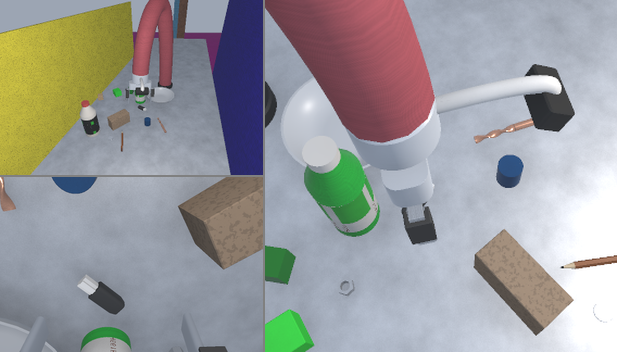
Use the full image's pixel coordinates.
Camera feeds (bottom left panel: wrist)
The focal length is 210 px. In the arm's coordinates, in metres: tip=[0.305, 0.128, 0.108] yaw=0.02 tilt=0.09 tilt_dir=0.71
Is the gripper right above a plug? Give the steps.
Plug: at (102, 294)
Going straight down, the gripper lands at: (113, 288)
Gap right in the picture ≈ -0.011 m
Gap up in the picture ≈ 0.002 m
Picture right, in the arm's axes = (cos(yaw), sin(yaw)) = (cos(0.02), sin(0.02)) = (1.000, 0.020)
Picture up, in the arm's axes = (-sin(yaw), cos(yaw)) = (-0.020, 1.000)
Move = gap right × picture right + gap up × picture up = -0.011 × (1.000, 0.020) + 0.002 × (-0.020, 1.000) = (-0.011, 0.002) m
New position = tip + move = (0.305, 0.128) + (-0.011, 0.002) = (0.294, 0.130) m
Length of the move = √((-0.011)² + 0.002²) = 0.011 m
Lined up (within 0.02 m)? 0.011 < 0.02, so yes
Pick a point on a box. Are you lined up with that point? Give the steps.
Box: at (242, 215)
Going straight down, the gripper lands at: (113, 288)
Gap right in the picture ≈ 0.081 m
Gap up in the picture ≈ 0.080 m
Picture right, in the arm's axes = (cos(yaw), sin(yaw)) = (cos(0.02), sin(0.02)) = (1.000, 0.020)
Picture up, in the arm's axes = (-sin(yaw), cos(yaw)) = (-0.020, 1.000)
Move = gap right × picture right + gap up × picture up = 0.081 × (1.000, 0.020) + 0.080 × (-0.020, 1.000) = (0.079, 0.082) m
New position = tip + move = (0.305, 0.128) + (0.079, 0.082) = (0.384, 0.210) m
Length of the move = √(0.079² + 0.082²) = 0.114 m
Lined up (within 0.02 m)? 0.114 ≥ 0.02, so no
